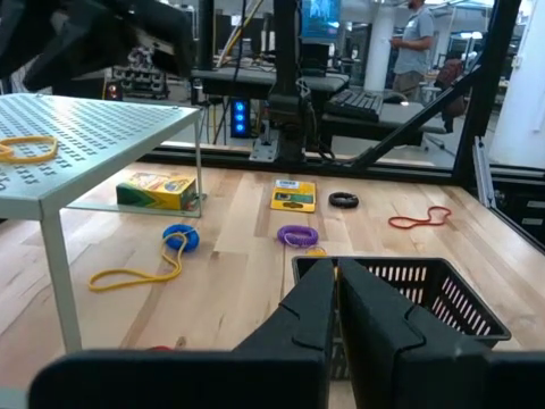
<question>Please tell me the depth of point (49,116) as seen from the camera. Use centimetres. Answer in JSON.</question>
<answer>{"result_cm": 38.5}</answer>
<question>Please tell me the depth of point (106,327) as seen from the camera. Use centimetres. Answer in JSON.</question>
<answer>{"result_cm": 33.0}</answer>
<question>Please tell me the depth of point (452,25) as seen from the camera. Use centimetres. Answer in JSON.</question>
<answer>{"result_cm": 304.9}</answer>
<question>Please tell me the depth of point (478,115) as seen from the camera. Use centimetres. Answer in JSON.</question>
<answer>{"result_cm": 70.6}</answer>
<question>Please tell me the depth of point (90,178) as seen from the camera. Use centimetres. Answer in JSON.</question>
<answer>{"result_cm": 24.2}</answer>
